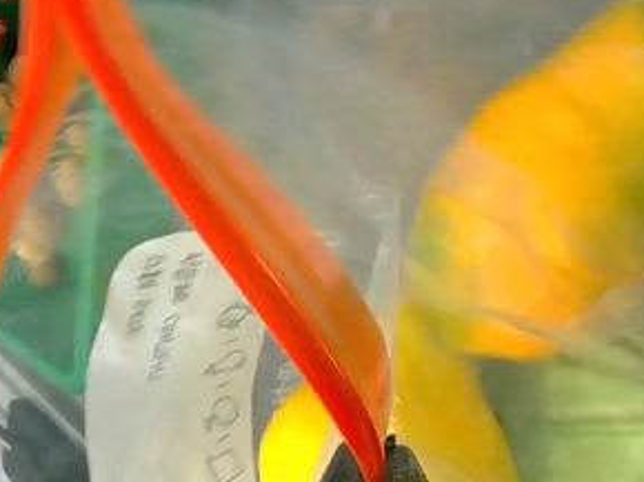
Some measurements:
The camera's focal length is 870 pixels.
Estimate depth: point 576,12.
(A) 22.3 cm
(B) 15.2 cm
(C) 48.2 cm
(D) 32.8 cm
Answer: (D) 32.8 cm
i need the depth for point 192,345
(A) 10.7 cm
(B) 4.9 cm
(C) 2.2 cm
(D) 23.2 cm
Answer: (D) 23.2 cm
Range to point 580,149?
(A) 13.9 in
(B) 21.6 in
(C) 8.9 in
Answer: (C) 8.9 in
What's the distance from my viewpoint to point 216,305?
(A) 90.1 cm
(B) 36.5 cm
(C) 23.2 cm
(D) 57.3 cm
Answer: (C) 23.2 cm
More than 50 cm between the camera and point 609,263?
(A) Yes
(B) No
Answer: (B) No
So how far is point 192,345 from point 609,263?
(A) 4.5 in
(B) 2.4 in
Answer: (A) 4.5 in
